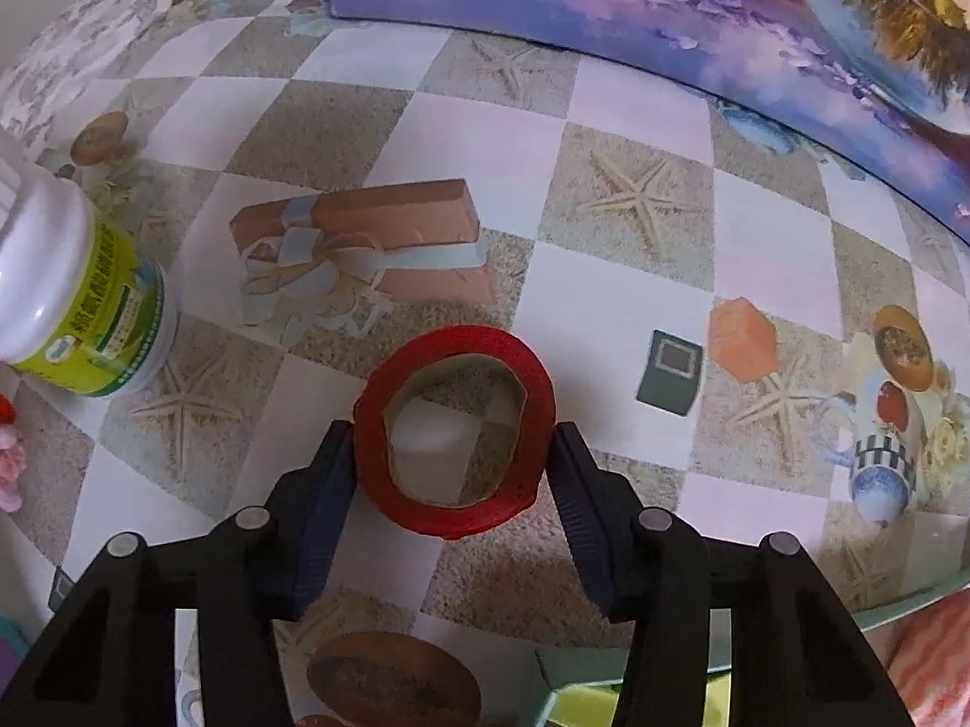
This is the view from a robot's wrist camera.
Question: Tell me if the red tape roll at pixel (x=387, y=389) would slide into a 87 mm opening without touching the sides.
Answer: yes

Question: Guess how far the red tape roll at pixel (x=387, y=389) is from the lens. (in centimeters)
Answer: About 11.9 cm from the camera.

